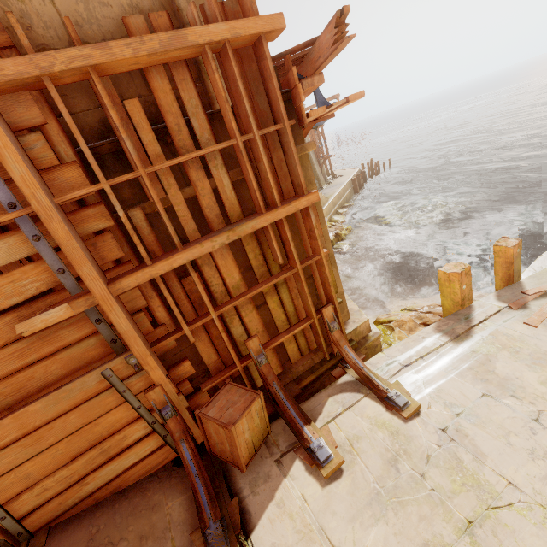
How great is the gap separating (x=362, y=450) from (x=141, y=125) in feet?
14.0

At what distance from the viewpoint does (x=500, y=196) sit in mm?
16438

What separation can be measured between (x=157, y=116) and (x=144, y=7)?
0.98 m

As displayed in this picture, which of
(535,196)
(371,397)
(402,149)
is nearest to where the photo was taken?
(371,397)

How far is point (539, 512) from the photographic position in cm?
238

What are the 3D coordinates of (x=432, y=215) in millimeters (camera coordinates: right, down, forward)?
(9307, -3368, 15969)

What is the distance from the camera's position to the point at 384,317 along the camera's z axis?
7.01 meters

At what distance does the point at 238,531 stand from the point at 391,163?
141ft

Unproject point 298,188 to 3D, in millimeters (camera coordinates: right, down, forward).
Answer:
(331, -1117, 3594)

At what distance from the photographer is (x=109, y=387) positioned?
2.90 meters

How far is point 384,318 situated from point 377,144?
7089cm

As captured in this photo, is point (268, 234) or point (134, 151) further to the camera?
point (268, 234)

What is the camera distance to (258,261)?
146 inches

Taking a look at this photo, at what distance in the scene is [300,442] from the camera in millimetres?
3299

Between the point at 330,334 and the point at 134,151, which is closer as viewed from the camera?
the point at 134,151

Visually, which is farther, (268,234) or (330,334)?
(330,334)

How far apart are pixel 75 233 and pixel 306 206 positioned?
99.3 inches

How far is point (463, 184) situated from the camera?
820 inches

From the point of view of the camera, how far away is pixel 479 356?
4.18 meters

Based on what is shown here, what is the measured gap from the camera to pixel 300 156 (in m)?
3.77

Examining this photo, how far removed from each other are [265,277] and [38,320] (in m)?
2.45

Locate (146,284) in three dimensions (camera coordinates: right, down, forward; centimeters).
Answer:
(-145, 12, 312)

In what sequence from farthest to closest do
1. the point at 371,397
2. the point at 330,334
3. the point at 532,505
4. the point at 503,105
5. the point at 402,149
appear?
the point at 503,105, the point at 402,149, the point at 330,334, the point at 371,397, the point at 532,505
